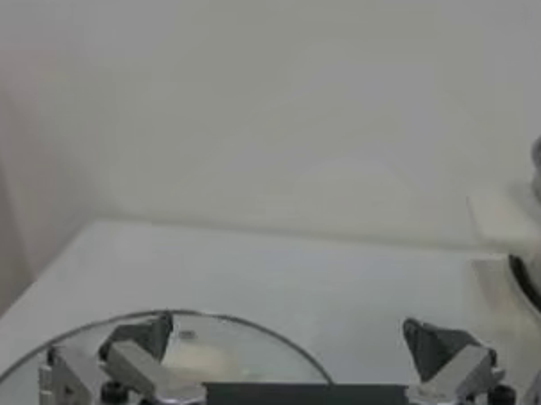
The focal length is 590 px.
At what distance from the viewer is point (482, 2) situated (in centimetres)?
62.1

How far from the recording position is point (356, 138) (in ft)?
2.270

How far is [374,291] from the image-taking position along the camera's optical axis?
62.3 centimetres

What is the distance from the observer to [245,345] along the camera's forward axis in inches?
20.96

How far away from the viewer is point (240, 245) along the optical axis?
70.2 cm

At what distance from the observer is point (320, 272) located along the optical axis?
65.3 cm

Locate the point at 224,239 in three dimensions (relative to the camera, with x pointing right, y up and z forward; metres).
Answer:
(-0.056, -0.045, 0.715)

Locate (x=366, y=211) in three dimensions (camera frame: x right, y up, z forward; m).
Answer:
(0.118, -0.011, 0.722)

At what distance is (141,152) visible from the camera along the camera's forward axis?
2.420 feet

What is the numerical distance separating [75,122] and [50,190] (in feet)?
0.344

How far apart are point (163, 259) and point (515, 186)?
409 millimetres

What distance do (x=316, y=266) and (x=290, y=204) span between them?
102mm

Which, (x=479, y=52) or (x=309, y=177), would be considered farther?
(x=309, y=177)

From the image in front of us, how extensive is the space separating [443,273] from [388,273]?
2.44 inches

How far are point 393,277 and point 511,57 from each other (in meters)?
0.273

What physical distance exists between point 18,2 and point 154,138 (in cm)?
22.6

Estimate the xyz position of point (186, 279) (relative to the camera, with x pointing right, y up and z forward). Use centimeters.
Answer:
(-9.0, -8.2, 63.4)

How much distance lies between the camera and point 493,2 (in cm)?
61.9

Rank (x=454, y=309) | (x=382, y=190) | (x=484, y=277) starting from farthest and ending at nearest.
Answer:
(x=382, y=190) → (x=454, y=309) → (x=484, y=277)

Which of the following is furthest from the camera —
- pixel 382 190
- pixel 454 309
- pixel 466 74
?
pixel 382 190

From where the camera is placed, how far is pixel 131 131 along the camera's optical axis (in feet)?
2.394

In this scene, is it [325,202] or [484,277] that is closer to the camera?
[484,277]

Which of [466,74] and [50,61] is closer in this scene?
[466,74]
